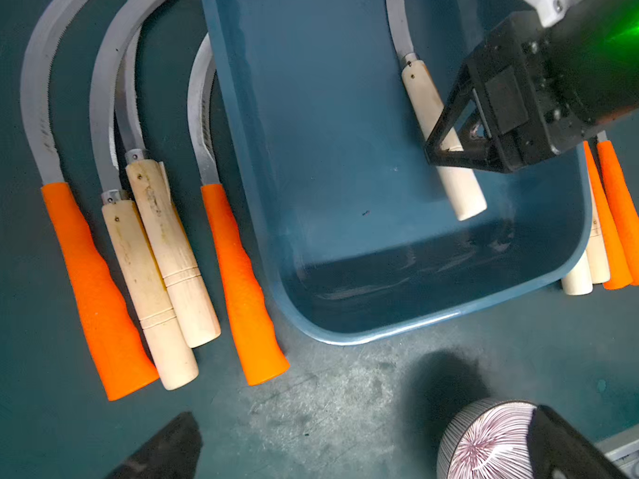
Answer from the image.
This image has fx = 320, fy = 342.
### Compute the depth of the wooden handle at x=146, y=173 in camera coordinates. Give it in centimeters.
21.9 cm

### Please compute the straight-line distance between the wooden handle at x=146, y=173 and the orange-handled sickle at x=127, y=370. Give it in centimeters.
12.7 cm

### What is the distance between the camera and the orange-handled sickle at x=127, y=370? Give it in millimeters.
214 mm

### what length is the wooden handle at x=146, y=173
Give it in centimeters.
12.7 cm

